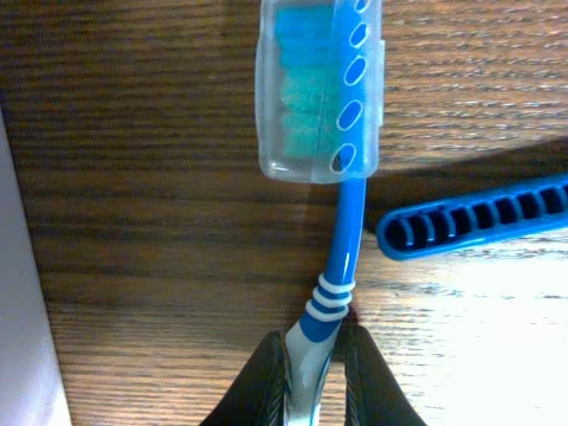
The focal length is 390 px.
[request] Depth estimate for the surface at (387, 344), please.
[reply] 96 millimetres
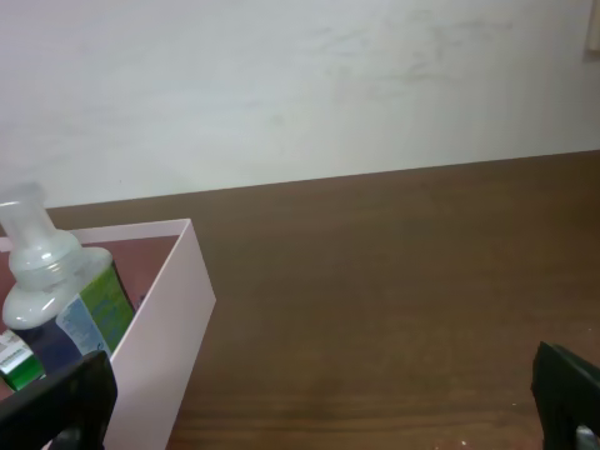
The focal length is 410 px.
[request] Depth estimate for the surface at (568, 130), please.
[reply] 570 millimetres
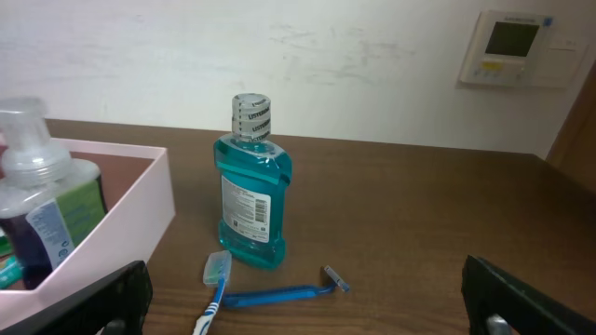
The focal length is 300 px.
[request] Depth estimate for the surface at (107, 56), please.
[reply] 548 millimetres
